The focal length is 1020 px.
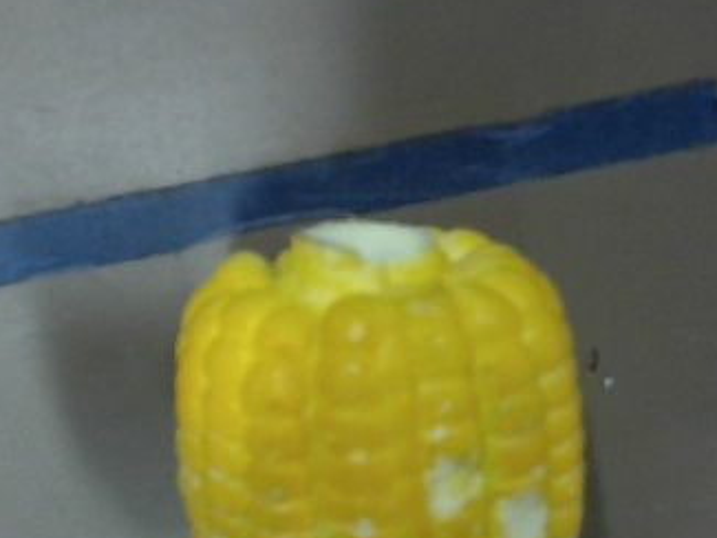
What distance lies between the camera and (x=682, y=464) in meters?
0.178

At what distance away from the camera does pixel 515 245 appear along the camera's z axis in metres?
0.165

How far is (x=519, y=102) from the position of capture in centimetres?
15.9

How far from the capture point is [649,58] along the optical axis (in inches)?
6.23

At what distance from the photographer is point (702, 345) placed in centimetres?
17.2

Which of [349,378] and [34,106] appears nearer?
[349,378]

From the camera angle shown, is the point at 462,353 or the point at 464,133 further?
the point at 464,133

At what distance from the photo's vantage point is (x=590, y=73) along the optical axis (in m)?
0.158

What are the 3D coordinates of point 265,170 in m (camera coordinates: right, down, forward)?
(-0.014, -0.015, 0.158)

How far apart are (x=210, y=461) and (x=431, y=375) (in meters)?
0.028

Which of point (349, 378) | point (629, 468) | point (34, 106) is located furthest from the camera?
point (629, 468)

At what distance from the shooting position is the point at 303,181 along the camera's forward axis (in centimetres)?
15.9

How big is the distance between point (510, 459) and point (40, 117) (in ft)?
0.286

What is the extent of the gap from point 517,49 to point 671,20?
2.4 centimetres

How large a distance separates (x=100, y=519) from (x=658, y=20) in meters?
0.122

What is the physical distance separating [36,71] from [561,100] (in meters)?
0.080

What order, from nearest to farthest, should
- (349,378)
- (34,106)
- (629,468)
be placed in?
1. (349,378)
2. (34,106)
3. (629,468)

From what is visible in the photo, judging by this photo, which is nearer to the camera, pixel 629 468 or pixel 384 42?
pixel 384 42

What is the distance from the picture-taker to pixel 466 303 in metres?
0.119

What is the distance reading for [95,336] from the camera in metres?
0.164

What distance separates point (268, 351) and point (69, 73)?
0.063m

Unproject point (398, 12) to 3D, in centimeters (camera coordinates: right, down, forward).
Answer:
(0.6, -3.8, 15.3)

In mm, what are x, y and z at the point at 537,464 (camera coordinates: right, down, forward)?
(21, 23, 121)
